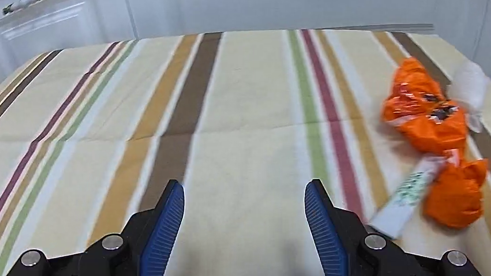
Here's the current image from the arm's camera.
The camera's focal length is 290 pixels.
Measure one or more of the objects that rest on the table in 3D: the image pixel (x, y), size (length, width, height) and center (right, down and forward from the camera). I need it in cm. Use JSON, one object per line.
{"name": "orange plastic bag", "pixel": [454, 200], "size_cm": [4.3, 3.6, 3.9], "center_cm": [13.8, 4.5, 15.4]}

